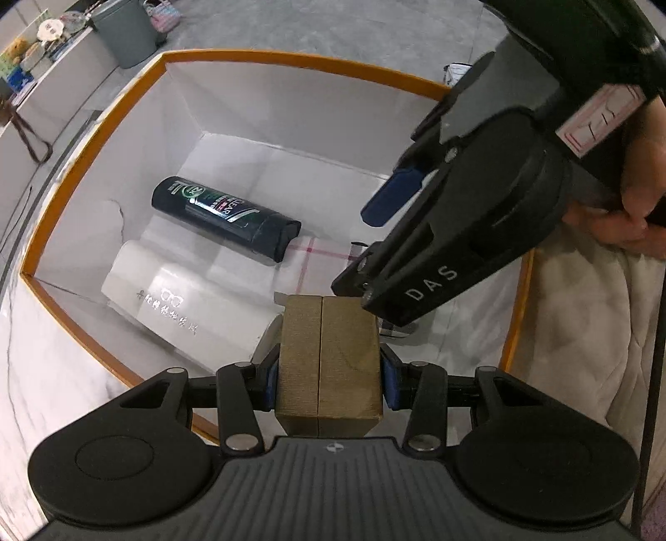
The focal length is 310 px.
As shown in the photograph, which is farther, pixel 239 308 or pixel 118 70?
pixel 118 70

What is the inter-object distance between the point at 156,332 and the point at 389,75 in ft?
0.750

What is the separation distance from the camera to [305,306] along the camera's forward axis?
5.25 inches

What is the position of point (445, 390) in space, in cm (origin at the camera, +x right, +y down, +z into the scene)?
(3.2, 3.3, 8.3)

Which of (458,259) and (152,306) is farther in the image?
(152,306)

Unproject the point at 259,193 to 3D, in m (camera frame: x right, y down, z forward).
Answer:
(-0.063, -0.070, 0.246)

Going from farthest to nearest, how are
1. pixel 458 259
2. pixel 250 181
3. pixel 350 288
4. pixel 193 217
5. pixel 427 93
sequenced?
pixel 250 181 → pixel 193 217 → pixel 427 93 → pixel 350 288 → pixel 458 259

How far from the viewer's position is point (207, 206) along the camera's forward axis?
8.41 inches

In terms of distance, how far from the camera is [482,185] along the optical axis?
0.065 meters

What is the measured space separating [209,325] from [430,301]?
151 millimetres

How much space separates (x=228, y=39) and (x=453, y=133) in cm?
138.2

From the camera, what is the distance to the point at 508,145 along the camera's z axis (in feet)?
0.203

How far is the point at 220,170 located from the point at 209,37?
4.264 ft

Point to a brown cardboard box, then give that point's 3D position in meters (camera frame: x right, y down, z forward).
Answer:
[329,358], at (-0.002, 0.032, 0.120)

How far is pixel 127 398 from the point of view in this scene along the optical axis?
0.230 feet

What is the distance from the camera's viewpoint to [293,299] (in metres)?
0.135

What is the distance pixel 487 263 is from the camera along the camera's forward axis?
0.227 feet

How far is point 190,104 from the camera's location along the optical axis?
0.244 m
